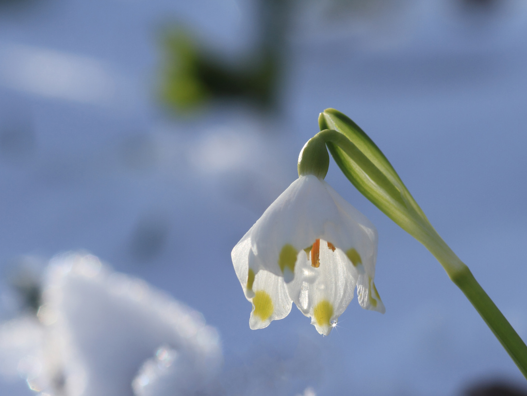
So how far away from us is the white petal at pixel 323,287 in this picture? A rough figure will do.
13 centimetres

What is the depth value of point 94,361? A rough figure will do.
17 centimetres

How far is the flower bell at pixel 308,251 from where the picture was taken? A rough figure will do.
12 centimetres

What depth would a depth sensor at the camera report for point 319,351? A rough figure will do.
13 centimetres

